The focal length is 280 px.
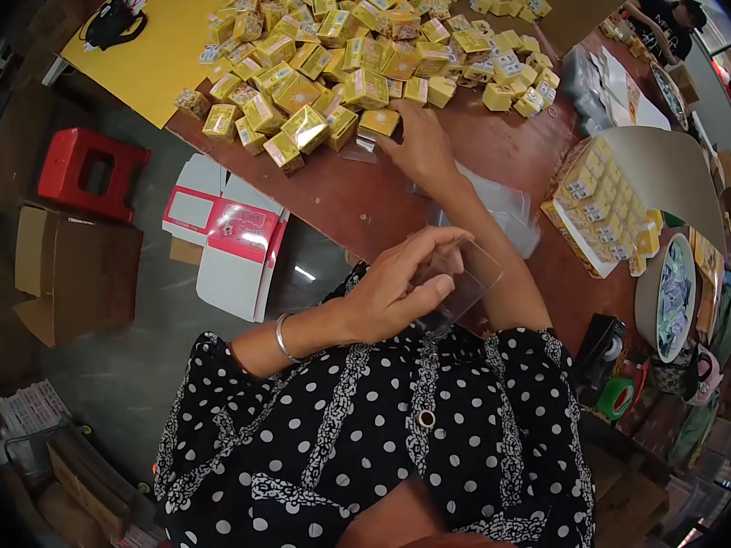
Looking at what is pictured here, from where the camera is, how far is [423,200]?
0.420 meters

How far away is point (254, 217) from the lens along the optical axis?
79.7 centimetres

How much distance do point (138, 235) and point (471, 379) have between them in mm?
1324

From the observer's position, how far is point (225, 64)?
346mm

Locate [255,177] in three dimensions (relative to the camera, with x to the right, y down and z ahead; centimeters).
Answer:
(-16.8, -14.5, 38.9)

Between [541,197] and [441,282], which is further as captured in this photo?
[541,197]

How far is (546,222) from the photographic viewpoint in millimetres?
420

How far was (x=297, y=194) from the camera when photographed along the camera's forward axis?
0.393 meters

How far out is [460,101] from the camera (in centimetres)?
40.8

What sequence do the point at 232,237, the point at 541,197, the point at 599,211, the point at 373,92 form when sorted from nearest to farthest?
the point at 373,92
the point at 599,211
the point at 541,197
the point at 232,237

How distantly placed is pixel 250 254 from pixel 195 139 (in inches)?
17.98

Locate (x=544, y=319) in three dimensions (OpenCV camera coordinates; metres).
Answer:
(0.224, 0.059, 0.300)

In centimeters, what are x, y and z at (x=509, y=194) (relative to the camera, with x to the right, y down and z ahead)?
(22.4, -12.2, 38.5)

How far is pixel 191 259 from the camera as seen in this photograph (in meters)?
0.809

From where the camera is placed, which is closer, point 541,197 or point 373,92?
point 373,92

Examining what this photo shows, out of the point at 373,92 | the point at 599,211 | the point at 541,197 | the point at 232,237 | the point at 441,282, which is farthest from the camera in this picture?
the point at 232,237

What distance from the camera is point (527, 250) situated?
40.0cm

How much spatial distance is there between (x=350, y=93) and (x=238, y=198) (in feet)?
1.973

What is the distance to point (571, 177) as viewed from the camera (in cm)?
36.7

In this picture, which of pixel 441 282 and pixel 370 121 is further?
pixel 370 121

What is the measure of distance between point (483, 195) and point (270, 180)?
0.318m

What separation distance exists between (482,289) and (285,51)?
1.406ft

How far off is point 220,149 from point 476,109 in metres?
0.439
